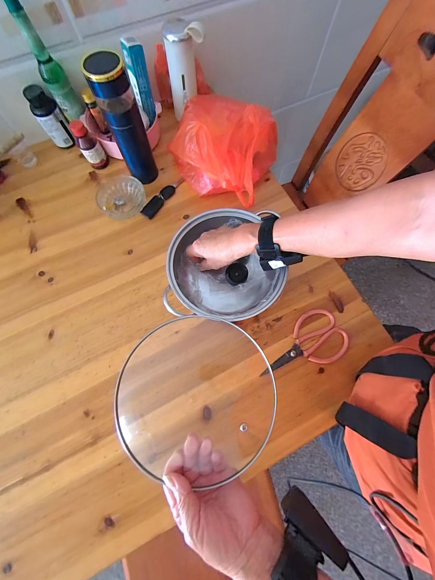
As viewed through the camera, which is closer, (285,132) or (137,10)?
(137,10)

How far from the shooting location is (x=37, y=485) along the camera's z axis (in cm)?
37.7

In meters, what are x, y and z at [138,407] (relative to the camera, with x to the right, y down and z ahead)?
(-0.139, 0.207, 0.407)

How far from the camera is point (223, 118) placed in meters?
0.505

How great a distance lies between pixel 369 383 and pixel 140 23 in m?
0.820

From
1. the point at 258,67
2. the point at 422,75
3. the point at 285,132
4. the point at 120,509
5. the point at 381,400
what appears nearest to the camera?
the point at 381,400

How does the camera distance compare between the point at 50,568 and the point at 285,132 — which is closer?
the point at 50,568

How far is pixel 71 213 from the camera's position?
0.533 metres

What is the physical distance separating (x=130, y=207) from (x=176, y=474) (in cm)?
50.4

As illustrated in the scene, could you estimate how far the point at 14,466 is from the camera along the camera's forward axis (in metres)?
0.387

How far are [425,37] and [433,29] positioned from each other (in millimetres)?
13

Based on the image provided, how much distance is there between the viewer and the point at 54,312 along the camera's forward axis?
463mm

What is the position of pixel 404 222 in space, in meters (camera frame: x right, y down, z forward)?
(0.188, -0.068, 0.233)

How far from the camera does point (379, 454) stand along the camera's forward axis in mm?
299

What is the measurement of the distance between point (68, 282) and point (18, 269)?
11.7 cm

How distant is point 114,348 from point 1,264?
0.318 m

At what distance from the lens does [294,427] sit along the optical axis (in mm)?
401

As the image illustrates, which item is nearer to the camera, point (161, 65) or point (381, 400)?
point (381, 400)

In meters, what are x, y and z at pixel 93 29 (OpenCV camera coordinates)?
(-0.249, -0.524, 0.465)

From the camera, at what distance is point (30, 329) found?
45.3cm

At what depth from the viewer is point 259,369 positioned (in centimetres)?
42.6

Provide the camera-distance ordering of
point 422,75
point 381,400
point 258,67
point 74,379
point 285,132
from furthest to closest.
point 285,132
point 258,67
point 422,75
point 74,379
point 381,400

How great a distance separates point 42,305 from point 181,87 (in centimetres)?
56.5
